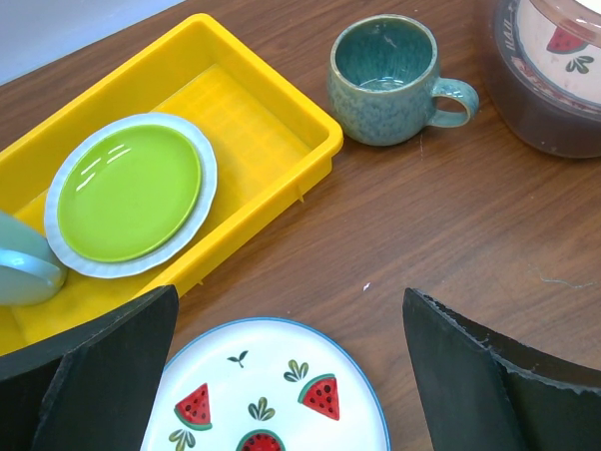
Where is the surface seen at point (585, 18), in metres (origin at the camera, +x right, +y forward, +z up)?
(0.169, 0.227, 0.123)

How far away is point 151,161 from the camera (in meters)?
0.398

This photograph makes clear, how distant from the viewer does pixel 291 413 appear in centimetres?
30.9

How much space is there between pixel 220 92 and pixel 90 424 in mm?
428

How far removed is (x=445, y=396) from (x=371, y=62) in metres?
0.369

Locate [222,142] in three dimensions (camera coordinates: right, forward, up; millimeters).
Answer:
(-86, 434, 92)

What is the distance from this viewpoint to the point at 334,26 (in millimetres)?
476

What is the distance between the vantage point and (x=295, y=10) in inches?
19.67

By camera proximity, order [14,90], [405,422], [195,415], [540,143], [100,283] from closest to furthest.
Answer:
[405,422]
[195,415]
[540,143]
[100,283]
[14,90]

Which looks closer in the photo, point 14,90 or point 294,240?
point 294,240

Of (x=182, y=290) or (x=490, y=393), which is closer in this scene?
(x=490, y=393)

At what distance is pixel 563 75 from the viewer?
0.325 meters

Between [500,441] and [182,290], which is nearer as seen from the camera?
[500,441]

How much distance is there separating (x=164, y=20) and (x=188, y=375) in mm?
467

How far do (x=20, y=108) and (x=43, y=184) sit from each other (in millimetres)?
155

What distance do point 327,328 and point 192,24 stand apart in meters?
0.353

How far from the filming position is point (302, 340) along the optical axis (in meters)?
0.323

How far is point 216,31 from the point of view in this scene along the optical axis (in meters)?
0.419

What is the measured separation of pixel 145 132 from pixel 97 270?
151 millimetres

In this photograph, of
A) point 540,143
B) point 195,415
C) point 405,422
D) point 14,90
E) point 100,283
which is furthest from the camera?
point 14,90

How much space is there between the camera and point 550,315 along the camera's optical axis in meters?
0.310

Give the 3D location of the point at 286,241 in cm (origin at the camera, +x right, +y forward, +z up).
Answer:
(-1.4, 37.7, -1.6)

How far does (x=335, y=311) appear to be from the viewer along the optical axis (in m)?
0.342
